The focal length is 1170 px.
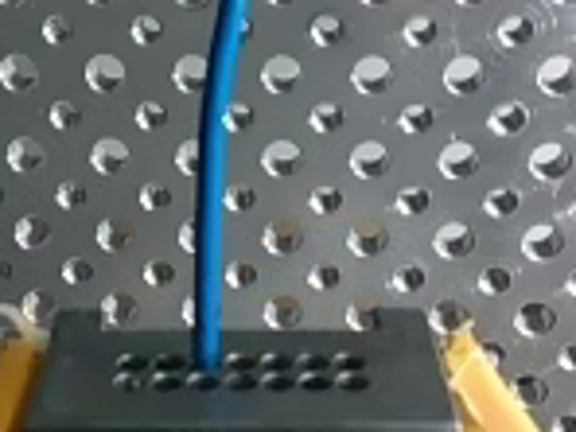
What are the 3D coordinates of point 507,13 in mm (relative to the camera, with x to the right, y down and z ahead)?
(47, -43, 254)

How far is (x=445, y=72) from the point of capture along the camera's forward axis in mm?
260

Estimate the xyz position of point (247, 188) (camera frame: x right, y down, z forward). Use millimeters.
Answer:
(-10, -6, 275)

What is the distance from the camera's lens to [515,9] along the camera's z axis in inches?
10.00

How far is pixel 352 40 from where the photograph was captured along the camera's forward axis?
0.845 ft

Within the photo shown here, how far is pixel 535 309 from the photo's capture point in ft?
0.941

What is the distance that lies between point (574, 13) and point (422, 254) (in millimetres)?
64

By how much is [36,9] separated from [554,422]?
16.0 centimetres

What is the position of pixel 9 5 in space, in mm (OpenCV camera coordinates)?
(-62, -47, 257)

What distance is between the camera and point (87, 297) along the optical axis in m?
0.285

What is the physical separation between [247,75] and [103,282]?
6.3 cm

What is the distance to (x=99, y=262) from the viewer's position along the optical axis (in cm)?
28.1

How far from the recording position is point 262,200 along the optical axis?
274 mm

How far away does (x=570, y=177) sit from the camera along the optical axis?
0.269m

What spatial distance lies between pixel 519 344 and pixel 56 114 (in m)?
0.123

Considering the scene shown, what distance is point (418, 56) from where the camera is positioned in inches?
10.19

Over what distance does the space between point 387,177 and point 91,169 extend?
0.226 ft

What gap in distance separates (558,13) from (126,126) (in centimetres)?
9.8
